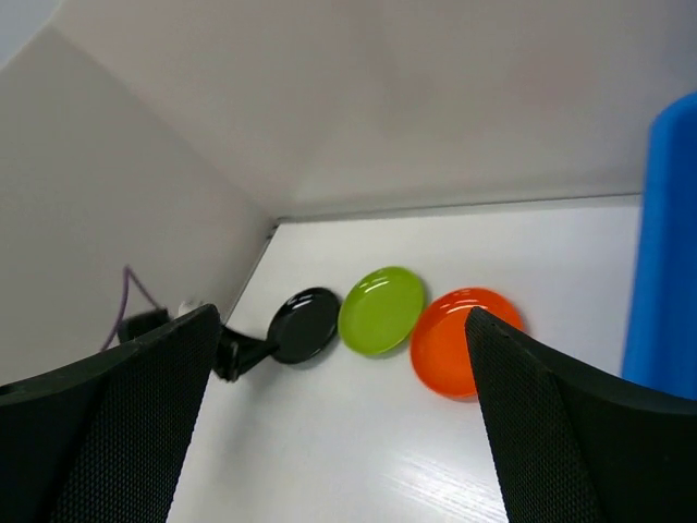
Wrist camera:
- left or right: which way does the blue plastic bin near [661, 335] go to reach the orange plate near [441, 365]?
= left
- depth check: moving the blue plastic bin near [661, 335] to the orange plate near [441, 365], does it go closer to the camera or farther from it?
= farther
